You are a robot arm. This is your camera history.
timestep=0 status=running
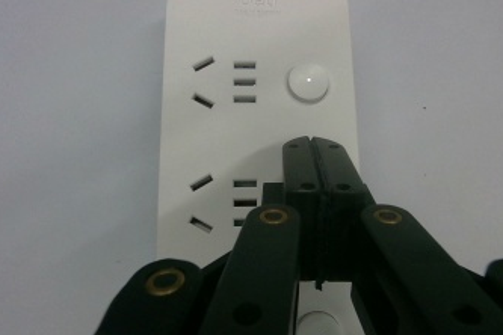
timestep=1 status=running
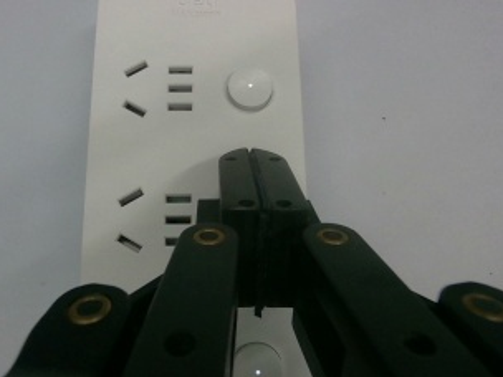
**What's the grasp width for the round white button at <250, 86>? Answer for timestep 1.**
1.4 centimetres

